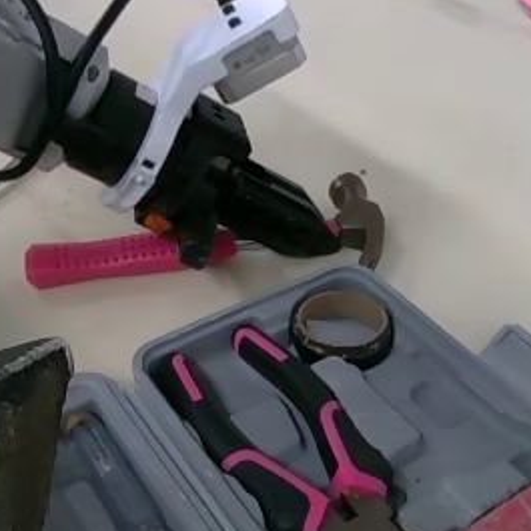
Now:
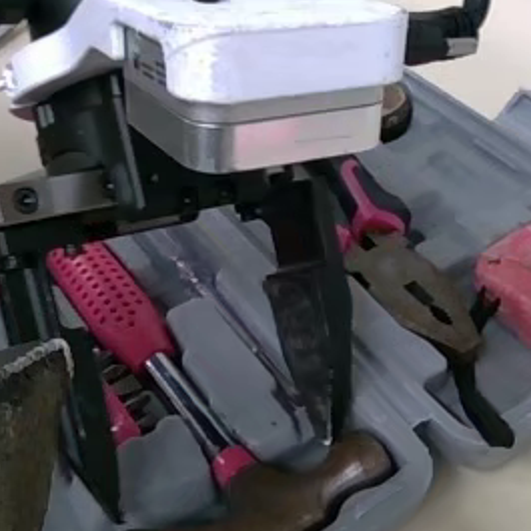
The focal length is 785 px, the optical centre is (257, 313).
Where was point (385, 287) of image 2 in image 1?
out of view
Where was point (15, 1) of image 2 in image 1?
moved
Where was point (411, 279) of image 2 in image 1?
out of view
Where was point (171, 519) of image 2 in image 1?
out of view
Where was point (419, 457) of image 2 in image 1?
out of view
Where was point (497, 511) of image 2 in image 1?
out of view
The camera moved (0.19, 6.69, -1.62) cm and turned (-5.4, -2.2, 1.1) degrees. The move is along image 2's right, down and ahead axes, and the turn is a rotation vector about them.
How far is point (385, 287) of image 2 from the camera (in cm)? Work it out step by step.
In image 1: out of view, so can't triangulate
Depth by eye ≈ 26.6 cm
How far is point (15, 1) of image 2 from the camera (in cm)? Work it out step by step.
In image 1: it moved, so can't triangulate
Depth by eye ≈ 18.4 cm
